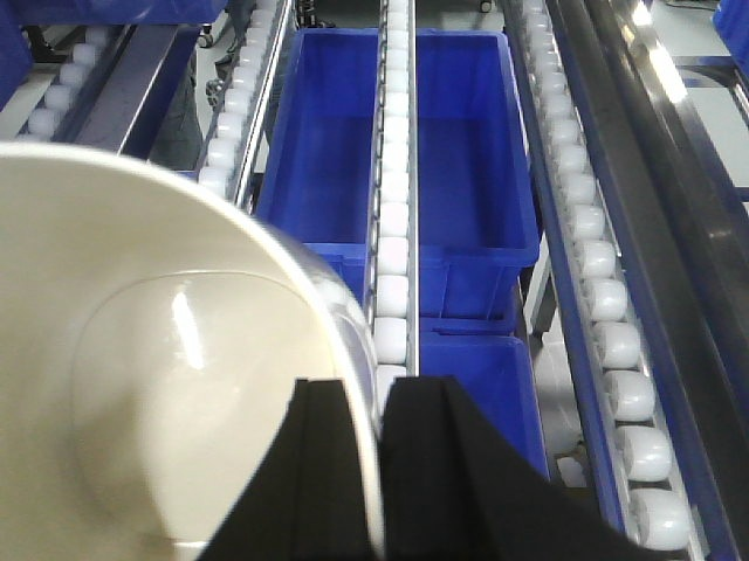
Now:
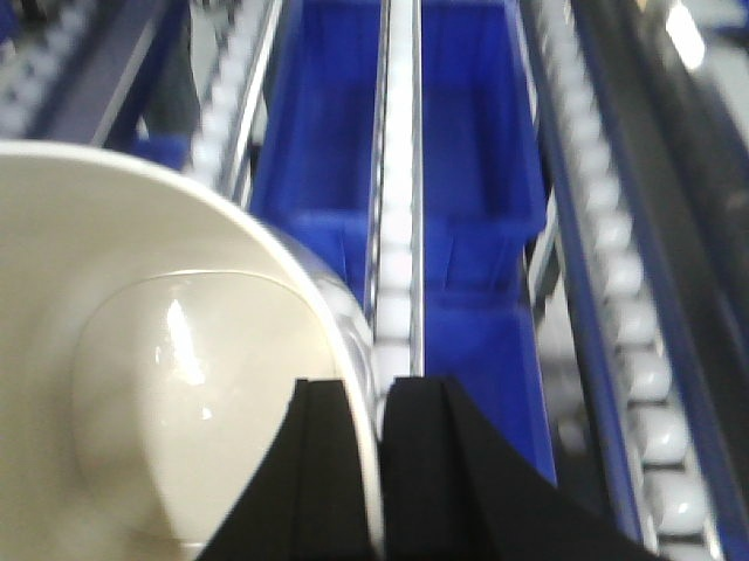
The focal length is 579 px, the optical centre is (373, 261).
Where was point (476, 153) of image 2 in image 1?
[472, 185]
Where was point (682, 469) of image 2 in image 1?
[667, 486]
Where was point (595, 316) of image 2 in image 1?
[583, 337]
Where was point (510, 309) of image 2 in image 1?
[506, 338]
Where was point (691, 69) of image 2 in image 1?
[672, 103]
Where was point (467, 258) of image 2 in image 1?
[462, 286]
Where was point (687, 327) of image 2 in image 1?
[673, 350]
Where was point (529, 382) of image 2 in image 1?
[524, 409]
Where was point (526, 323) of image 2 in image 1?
[522, 352]
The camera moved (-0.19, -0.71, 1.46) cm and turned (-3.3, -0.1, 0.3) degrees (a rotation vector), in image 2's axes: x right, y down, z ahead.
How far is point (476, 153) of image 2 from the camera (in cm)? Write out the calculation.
Same point in image 1: (472, 185)
Lens distortion: small
Without the rotation = (472, 185) rotated by (3.3, 0.1, -0.3) degrees = (473, 150)
Disparity in x = 473 - 476 = -3 px, too small to triangulate
Depth by eye ~ 91.4 cm
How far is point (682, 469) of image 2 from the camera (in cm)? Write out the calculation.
Same point in image 1: (667, 486)
Lens distortion: small
Without the rotation = (667, 486) rotated by (3.3, 0.1, -0.3) degrees = (663, 447)
Disparity in y = 447 - 469 = -22 px
Pixels from centre = 447 - 261 = 186 px
Depth = (focal length * move down - pixels from centre * move ahead) / disparity = (579 * (-0.71) - 186 * 1.46) / (-22) = (-411.09 - 271.56) / (-22) = -682.65 / (-22) = 31.0 cm
